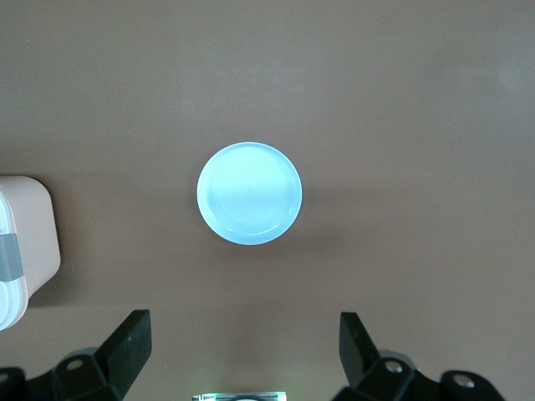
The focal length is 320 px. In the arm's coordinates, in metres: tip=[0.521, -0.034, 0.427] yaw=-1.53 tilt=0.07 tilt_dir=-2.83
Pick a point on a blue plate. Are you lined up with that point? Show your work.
Blue plate: pixel (250, 195)
Spot straight below the gripper: (256, 191)
Offset right in the image ≈ -0.011 m
Offset up in the image ≈ -0.006 m
Image right, in the arm's axes = (cos(yaw), sin(yaw)) = (cos(-1.53), sin(-1.53)) = (0.041, -0.999)
Image up, in the arm's axes = (-sin(yaw), cos(yaw)) = (0.999, 0.041)
Move = offset right × image right + offset up × image up = -0.011 × (0.041, -0.999) + (-0.006) × (0.999, 0.041) = (-0.006, 0.011) m
Target = tip + move = (0.521, -0.034) + (-0.006, 0.011) = (0.515, -0.023) m
Length of the move = √((-0.006)² + 0.011²) = 0.013 m
Lined up (within 0.02 m)? 0.013 < 0.02, so yes
